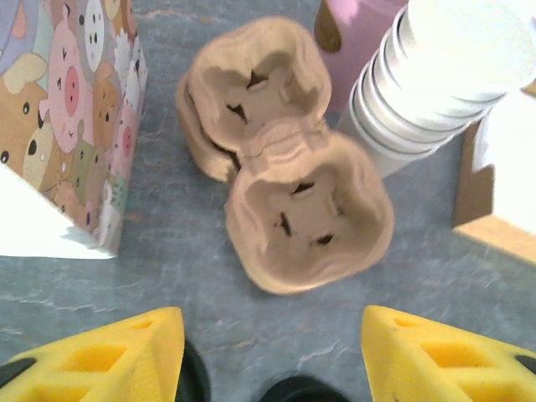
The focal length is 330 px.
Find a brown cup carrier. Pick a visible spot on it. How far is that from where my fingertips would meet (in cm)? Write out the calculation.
Where the fingertips would meet: pixel (272, 321), depth ≈ 9.3 cm
Brown cup carrier: pixel (310, 213), depth ≈ 27.2 cm
Forward = object depth − fingertip depth = 27.2 − 9.3 = 17.9 cm
Right of the fingertips ≈ 3.2 cm
Down from the fingertips ≈ -2.3 cm
Total distance = √(forward² + right² + down²) = √(17.9² + 3.2² + (-2.3)²) = 18.3 cm
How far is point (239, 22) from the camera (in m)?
0.419
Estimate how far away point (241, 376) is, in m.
0.280
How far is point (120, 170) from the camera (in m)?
0.284
